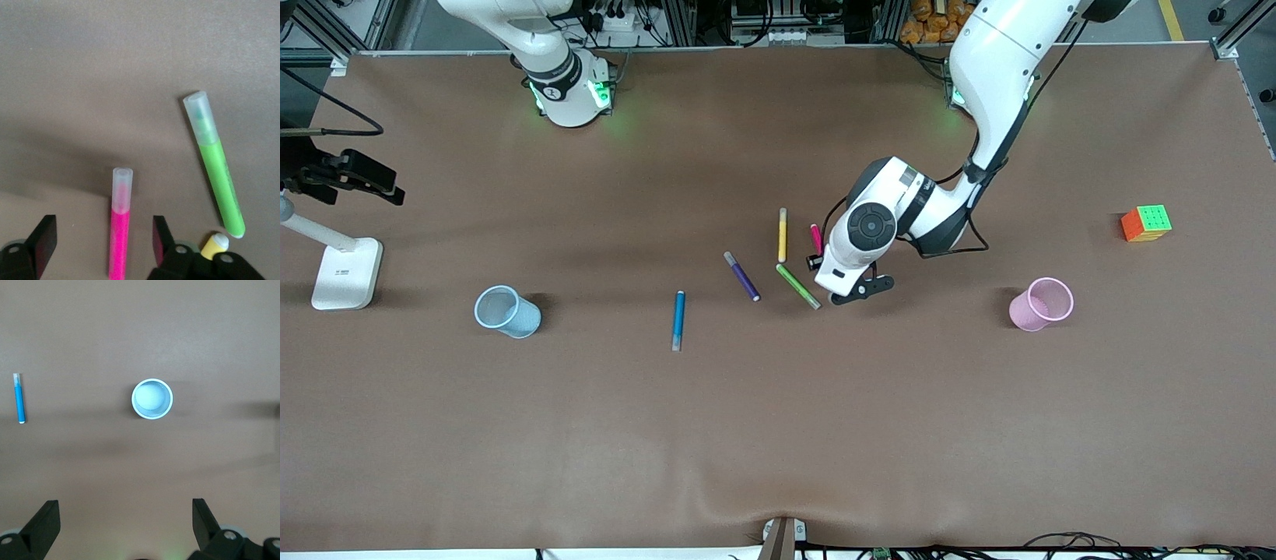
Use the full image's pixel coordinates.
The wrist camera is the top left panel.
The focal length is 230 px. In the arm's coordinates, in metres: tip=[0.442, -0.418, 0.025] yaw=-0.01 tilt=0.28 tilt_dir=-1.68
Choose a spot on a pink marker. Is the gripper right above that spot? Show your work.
Pink marker: at (119, 241)
Where the gripper would land: (108, 203)
Offset right in the picture ≈ 0.008 m
Offset up in the picture ≈ -0.034 m
Picture right, in the arm's axes = (cos(yaw), sin(yaw)) = (cos(-0.01), sin(-0.01)) = (1.000, -0.010)
Picture up, in the arm's axes = (-sin(yaw), cos(yaw)) = (0.010, 1.000)
Move = offset right × picture right + offset up × picture up = 0.008 × (1.000, -0.010) + (-0.034) × (0.010, 1.000) = (0.008, -0.034) m
Goal = tip + move = (0.442, -0.418) + (0.008, -0.034) = (0.450, -0.452) m
Distance to move = √(0.008² + (-0.034)²) = 0.035 m
Lined up (within 0.02 m)? 0.035 ≥ 0.02, so no
